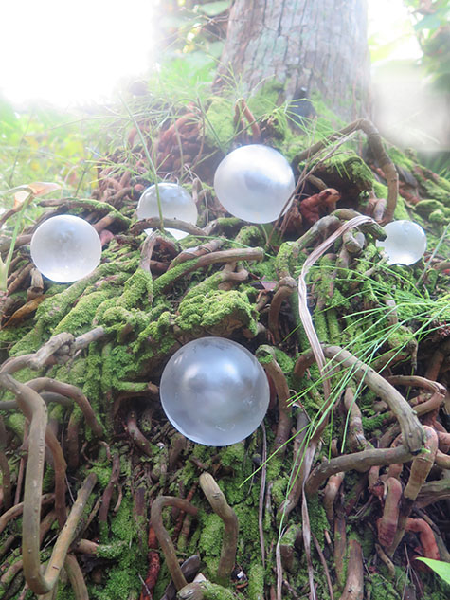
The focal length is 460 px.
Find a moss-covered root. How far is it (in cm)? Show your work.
Location: (228, 527)
Edges: (211, 475), (228, 583)
Apparent size = √((228 - 211)² + (583 - 475)²) = 109 px
Real size ≈ 7.8 cm
Depth = focal length · real size / apparent size = 460 · 7.8 / 109 = 32.9 cm
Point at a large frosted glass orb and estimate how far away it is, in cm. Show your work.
Location: (214, 391)
Edges: (172, 355), (256, 427)
Apparent size = √((256 - 172)² + (427 - 355)²) = 111 px
Real size ≈ 8.2 cm
Depth = focal length · real size / apparent size = 460 · 8.2 / 111 = 34.0 cm
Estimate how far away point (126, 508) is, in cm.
37.5
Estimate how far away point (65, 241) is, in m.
0.437
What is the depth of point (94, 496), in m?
0.378
